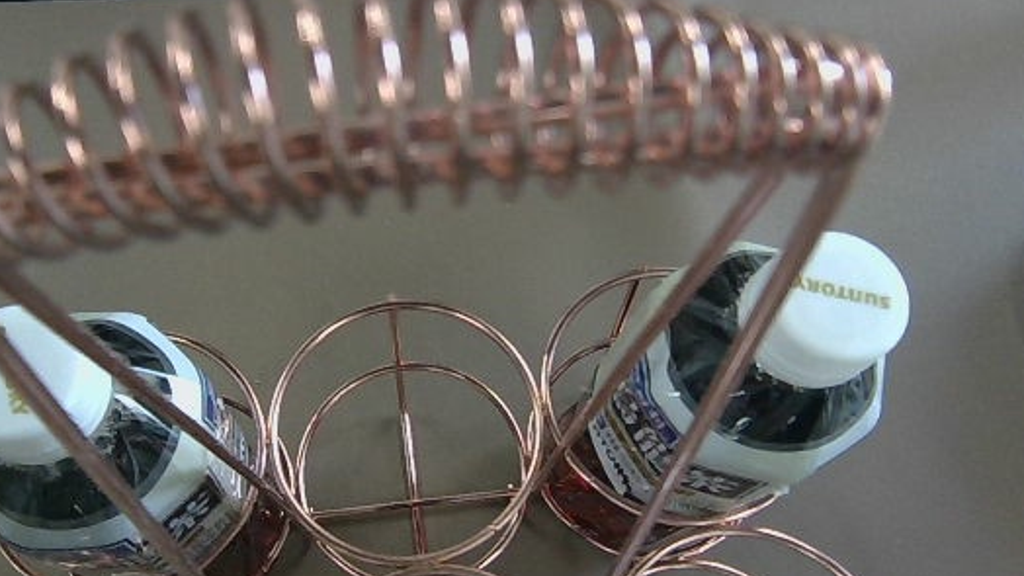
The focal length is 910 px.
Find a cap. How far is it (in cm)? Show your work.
Location: (843, 317)
Endpoints: (806, 386), (879, 250)
Size in pixels = √((879 − 806)² + (386 − 250)²) = 154 px
Physical size ≈ 3.3 cm
Depth = focal length × physical size ÷ size in pixels = 910 × 3.3 ÷ 154 = 19.5 cm
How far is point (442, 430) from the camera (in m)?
0.405
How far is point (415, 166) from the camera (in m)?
0.081
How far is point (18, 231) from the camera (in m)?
0.079
